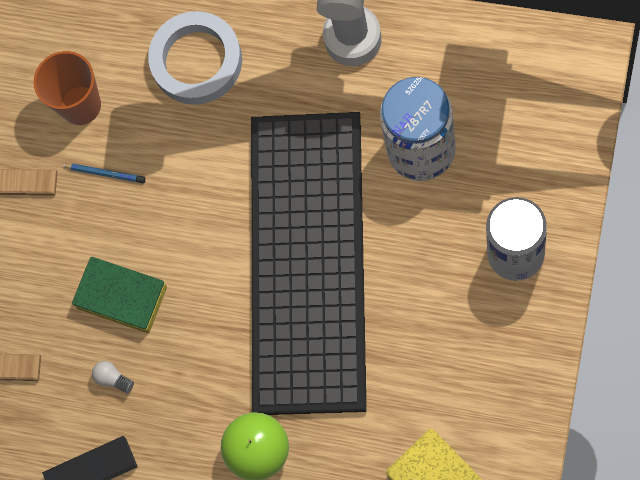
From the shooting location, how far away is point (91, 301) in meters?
2.129

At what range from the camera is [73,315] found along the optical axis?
215.4 centimetres

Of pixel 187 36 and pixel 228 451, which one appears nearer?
pixel 228 451

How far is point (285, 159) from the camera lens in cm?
216.2

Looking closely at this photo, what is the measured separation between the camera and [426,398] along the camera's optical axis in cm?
208.6

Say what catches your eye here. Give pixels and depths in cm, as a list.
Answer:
- keyboard (307, 264): 212.8 cm
- cup (68, 87): 221.9 cm

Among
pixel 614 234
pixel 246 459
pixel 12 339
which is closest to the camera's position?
pixel 246 459

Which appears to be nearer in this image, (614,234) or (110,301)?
(110,301)

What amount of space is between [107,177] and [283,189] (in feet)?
0.710

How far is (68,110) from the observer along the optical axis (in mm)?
2140

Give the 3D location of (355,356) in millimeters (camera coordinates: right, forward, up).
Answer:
(40, 2090, -133)

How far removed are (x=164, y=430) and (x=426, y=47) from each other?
55.2 centimetres

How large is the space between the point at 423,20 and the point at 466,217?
25.3 cm

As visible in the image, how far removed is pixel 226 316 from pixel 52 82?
0.351 meters

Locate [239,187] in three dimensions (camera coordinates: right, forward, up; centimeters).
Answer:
(-9.5, 217.6, 6.2)

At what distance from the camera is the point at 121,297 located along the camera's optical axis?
2126 mm

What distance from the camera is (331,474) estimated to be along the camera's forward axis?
207.4 centimetres

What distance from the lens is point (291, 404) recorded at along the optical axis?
2.086 m
